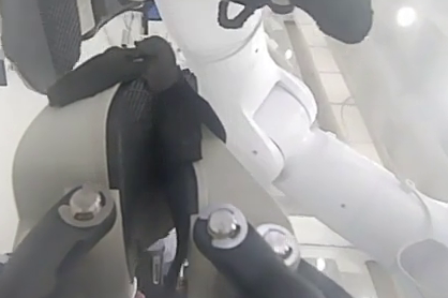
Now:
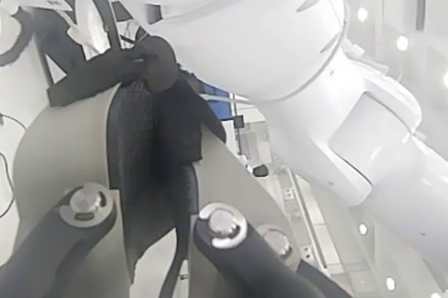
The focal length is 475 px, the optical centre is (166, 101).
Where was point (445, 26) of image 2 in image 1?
out of view
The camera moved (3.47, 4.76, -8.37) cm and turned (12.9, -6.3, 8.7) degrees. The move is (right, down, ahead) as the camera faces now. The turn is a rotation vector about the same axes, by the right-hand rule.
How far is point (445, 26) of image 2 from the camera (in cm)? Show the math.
In image 1: out of view, so can't triangulate
Depth ≈ 535.9 cm
